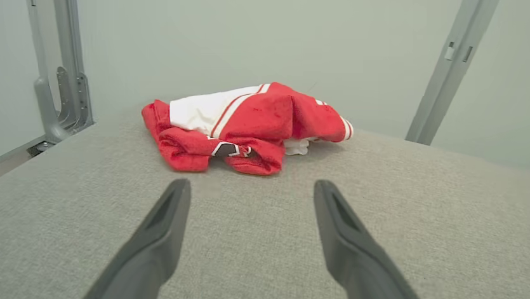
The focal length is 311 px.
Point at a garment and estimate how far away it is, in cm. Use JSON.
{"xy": [244, 125], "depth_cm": 32.0}
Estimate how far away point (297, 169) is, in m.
0.344
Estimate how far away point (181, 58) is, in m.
0.779
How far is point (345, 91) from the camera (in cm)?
75.1
